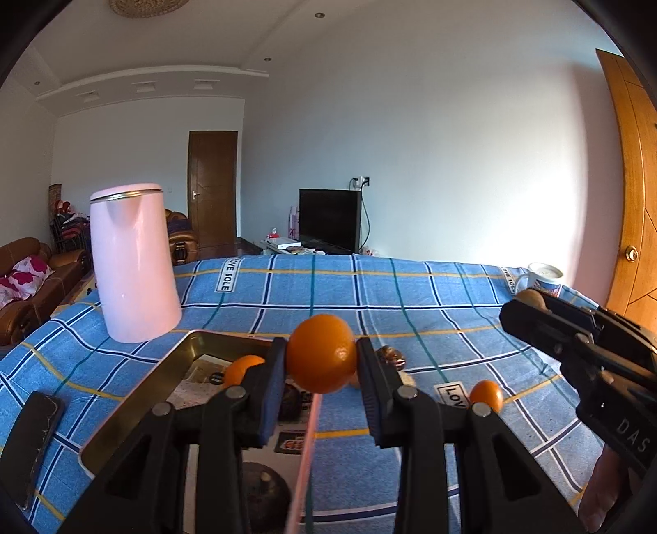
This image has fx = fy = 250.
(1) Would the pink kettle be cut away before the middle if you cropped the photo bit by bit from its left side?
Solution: yes
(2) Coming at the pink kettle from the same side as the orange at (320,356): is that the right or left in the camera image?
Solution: right
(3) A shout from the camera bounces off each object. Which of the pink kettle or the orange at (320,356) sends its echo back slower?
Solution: the pink kettle
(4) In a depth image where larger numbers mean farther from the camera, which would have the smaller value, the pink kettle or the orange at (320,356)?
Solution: the orange
